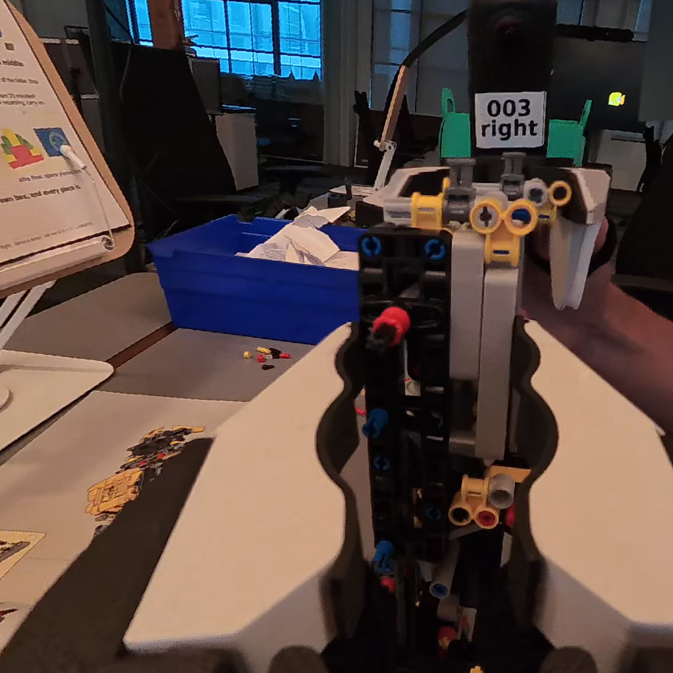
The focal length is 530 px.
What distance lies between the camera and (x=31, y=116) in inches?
20.75

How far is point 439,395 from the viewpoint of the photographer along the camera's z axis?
0.136 metres

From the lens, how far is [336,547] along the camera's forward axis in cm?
7.2

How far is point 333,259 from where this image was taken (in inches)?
30.37

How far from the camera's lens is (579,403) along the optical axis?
0.093 metres

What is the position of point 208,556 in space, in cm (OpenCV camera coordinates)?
(-1.6, 3.0, 7.5)

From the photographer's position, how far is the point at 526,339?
4.61 inches

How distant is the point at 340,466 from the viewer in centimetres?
10.6

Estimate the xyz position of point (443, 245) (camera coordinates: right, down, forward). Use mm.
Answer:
(26, -21, 126)

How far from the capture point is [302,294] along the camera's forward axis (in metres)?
0.631

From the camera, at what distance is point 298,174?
188.3 centimetres
